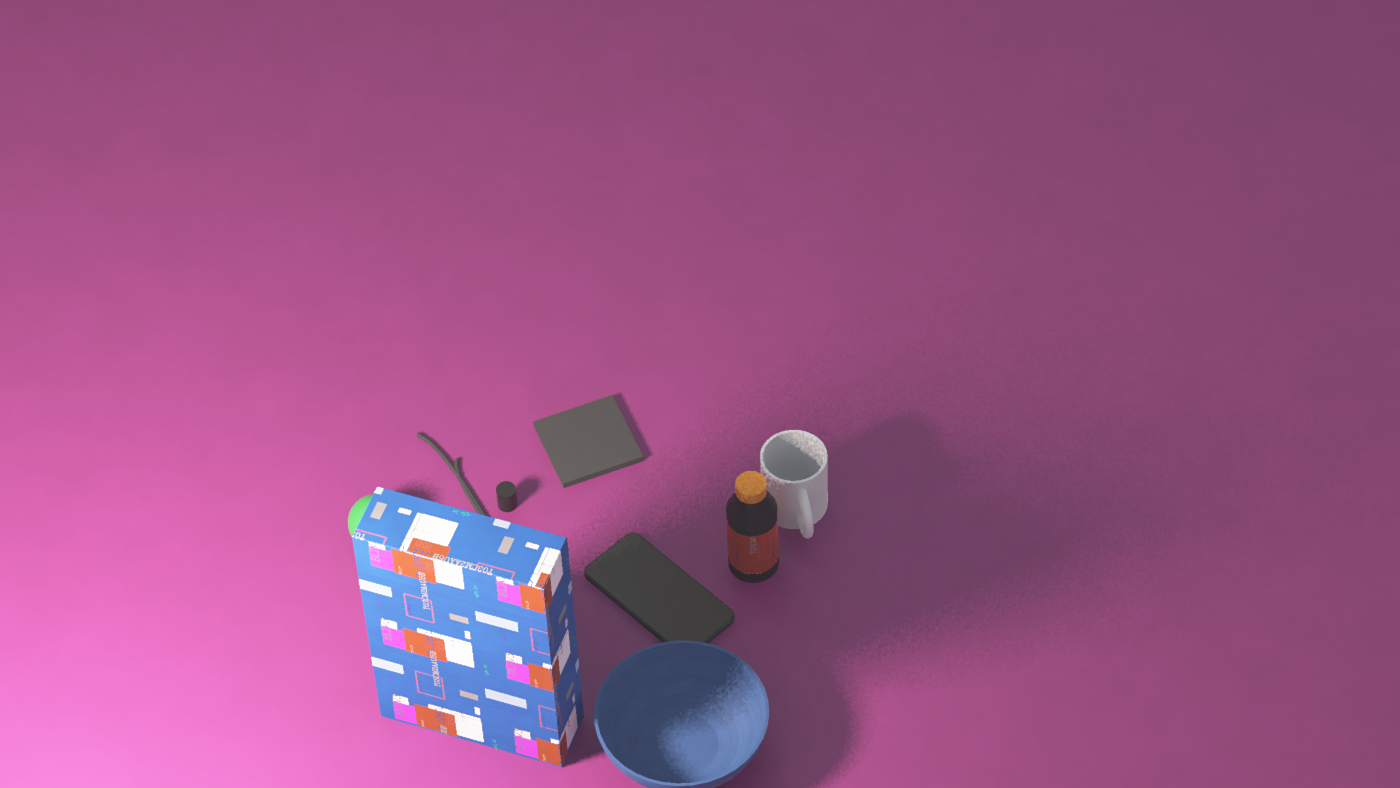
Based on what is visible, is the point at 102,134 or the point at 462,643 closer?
the point at 462,643

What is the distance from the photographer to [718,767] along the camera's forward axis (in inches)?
154.25

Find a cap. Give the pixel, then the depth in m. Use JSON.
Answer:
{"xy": [506, 496], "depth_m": 4.102}

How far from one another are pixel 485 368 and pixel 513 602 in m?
0.55

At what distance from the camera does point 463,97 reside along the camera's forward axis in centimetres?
447.3

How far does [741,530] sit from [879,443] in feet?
0.77

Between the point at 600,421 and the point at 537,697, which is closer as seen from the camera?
the point at 537,697

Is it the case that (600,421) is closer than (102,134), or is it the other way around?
(600,421)

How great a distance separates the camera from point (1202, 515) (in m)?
4.09

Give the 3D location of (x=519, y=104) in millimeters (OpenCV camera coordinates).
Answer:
(-195, -313, 4464)

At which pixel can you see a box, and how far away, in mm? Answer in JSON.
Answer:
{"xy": [470, 625], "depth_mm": 3792}

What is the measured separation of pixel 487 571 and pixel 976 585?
56.9 centimetres

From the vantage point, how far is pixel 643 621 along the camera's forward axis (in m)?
4.02

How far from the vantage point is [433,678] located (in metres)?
3.89

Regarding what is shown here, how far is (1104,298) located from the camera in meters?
4.27

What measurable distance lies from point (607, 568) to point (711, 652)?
0.17 metres

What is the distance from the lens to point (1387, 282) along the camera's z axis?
4.27m

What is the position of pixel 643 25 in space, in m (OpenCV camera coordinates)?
(-0.062, -0.404, 4.532)

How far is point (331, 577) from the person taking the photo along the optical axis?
13.379 ft
